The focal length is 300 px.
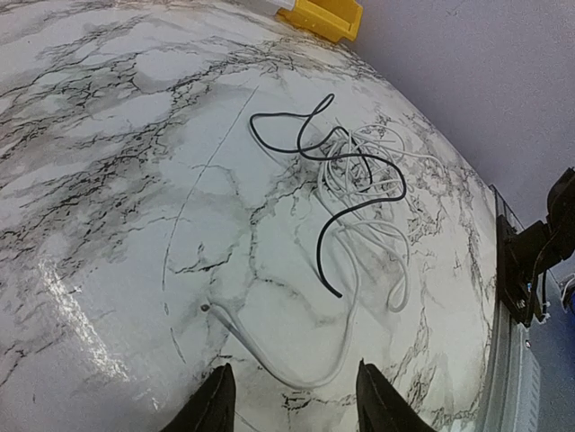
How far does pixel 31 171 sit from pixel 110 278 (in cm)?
6.6

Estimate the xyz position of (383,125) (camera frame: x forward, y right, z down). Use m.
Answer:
(0.321, 0.102, -0.109)

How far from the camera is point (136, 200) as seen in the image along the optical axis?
0.412ft

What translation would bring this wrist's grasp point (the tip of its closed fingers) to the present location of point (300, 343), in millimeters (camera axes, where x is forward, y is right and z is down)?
(36, 2, 1)

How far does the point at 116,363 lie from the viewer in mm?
86

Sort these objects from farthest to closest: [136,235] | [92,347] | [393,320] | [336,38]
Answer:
1. [336,38]
2. [393,320]
3. [136,235]
4. [92,347]

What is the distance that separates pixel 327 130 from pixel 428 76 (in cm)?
36.0

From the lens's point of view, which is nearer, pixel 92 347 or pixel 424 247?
pixel 92 347

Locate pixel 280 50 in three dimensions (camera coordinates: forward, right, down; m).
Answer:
(0.306, -0.014, -0.193)

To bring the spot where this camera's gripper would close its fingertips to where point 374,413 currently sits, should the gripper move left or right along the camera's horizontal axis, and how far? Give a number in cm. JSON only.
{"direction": "right", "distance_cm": 2.1}

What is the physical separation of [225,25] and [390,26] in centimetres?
34.2

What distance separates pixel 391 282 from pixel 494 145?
1.473 feet

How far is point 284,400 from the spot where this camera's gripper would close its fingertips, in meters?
0.026

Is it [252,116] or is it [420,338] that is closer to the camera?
[420,338]

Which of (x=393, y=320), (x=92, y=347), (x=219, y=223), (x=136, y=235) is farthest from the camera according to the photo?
(x=393, y=320)

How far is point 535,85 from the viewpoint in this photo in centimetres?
36.7

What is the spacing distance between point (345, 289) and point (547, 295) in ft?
1.411

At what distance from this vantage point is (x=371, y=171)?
0.244m

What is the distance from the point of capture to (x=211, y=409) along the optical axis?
0.067 meters

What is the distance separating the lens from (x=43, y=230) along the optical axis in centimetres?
9.4

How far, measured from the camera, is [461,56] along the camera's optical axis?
0.419 meters

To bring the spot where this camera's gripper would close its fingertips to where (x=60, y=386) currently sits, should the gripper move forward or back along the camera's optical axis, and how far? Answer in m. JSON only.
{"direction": "back", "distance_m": 0.022}

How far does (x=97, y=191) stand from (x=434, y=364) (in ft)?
0.685

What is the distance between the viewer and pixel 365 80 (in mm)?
394

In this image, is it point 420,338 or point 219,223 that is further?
point 420,338

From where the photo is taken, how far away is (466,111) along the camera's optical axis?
45.9 centimetres

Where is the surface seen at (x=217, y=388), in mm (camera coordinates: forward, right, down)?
(75, -21, 47)
